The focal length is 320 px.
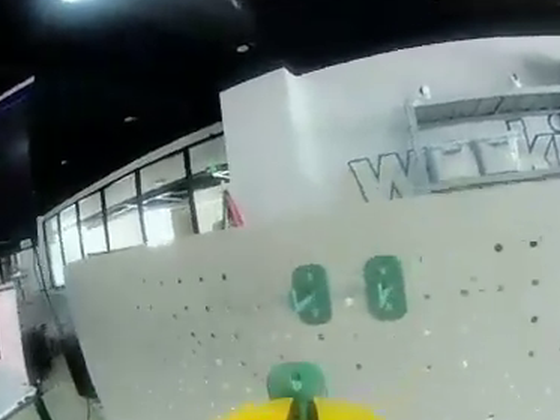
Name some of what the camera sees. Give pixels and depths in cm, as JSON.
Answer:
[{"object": "green hook assembly", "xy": [298, 380], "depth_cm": 11.4}]

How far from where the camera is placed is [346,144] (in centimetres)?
272.9

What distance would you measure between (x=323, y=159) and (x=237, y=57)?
120.9 cm

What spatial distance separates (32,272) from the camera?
3.850m

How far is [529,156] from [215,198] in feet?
11.290

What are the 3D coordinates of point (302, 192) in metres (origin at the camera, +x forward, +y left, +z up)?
(2.650, -0.187, 0.145)

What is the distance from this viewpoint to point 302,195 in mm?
2649

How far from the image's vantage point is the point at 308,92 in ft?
9.439

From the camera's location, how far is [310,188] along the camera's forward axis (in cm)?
269.9

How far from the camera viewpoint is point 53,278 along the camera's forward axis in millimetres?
5125

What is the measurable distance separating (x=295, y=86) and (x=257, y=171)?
884 millimetres

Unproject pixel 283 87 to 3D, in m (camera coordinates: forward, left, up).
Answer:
(2.745, -0.017, 1.117)

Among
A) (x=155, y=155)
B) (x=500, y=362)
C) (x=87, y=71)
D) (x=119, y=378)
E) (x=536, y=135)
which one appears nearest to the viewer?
(x=500, y=362)

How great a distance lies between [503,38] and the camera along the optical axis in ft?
6.621

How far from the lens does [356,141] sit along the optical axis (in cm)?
268.4

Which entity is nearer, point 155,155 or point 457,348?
point 457,348

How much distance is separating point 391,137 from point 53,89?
306.7 centimetres

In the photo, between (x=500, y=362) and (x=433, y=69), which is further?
(x=433, y=69)
